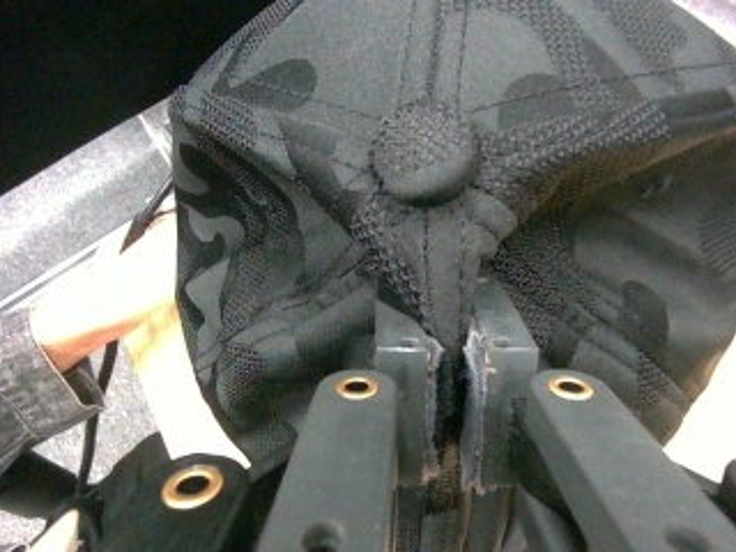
From where this photo was taken, how far away is pixel (293, 127)? -> 10.6 cm.
How far into the scene is pixel (79, 419), counting from the camera? -> 41.1 cm.
Give me the range from the camera to pixel (725, 256). -> 12.2 cm.
